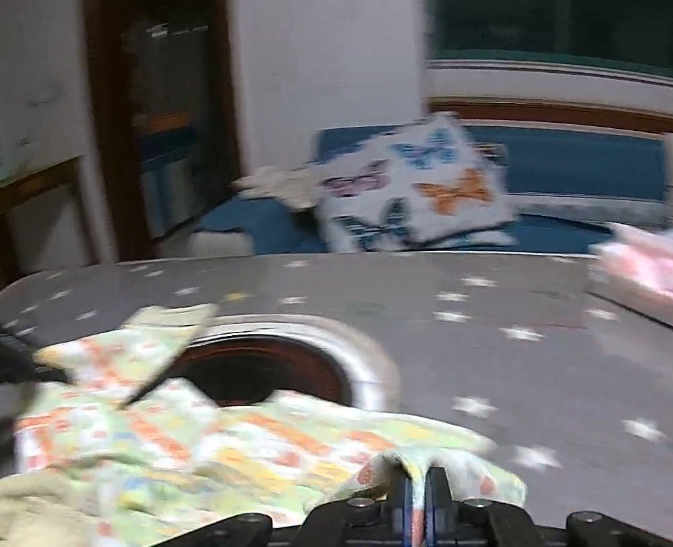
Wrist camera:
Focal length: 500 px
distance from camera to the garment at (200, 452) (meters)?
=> 0.313 meters
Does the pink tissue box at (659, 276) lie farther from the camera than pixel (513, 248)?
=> no
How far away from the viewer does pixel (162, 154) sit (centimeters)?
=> 321.0 centimeters
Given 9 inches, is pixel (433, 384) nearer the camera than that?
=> no
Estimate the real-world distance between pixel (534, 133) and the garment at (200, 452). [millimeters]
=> 1765 millimeters
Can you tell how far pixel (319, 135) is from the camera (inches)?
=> 77.9 inches
